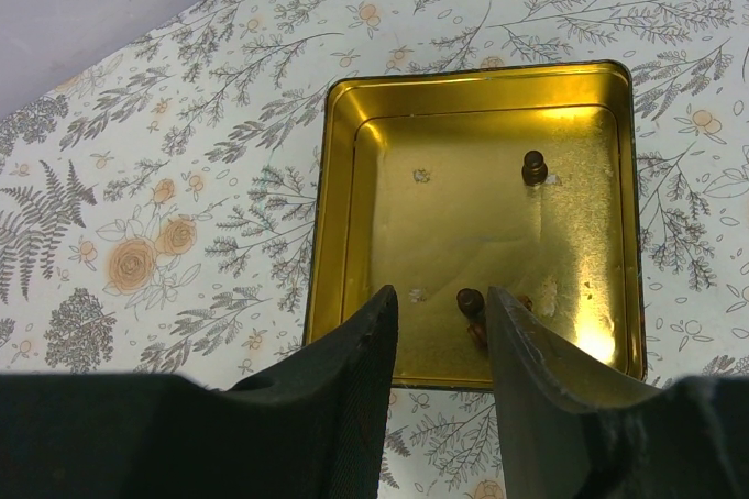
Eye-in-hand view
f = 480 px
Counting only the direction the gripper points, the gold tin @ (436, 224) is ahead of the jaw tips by 4.6 inches.
